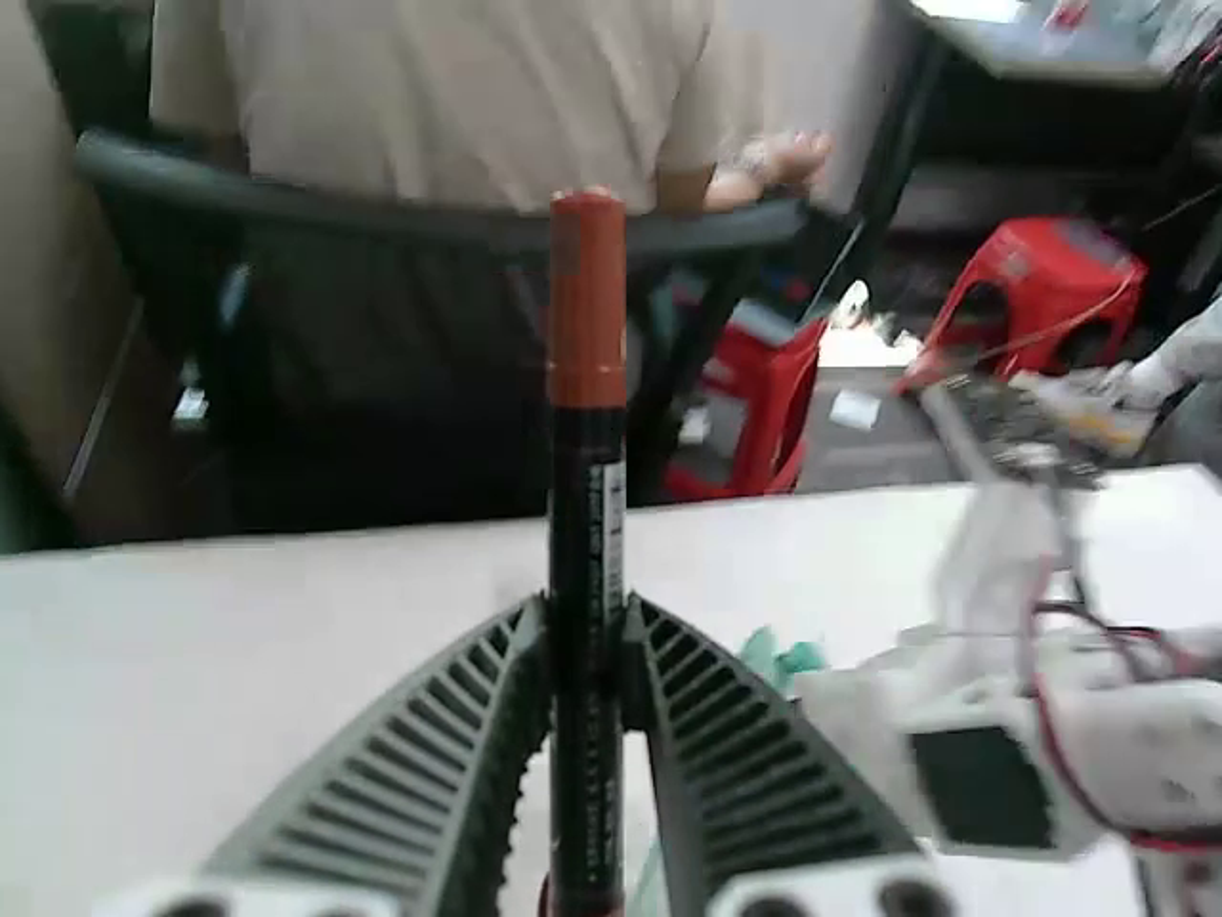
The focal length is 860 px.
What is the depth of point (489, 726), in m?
0.100
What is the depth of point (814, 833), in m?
0.084
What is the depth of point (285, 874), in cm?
7.9
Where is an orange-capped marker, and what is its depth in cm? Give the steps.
Location: (583, 411)
Endpoints: (550, 553), (623, 553)
Size in pixels = 623 - 550 = 73 px
Real size ≈ 1.1 cm
Depth = focal length · real size / size in pixels = 860 · 1.1 / 73 = 13.0 cm
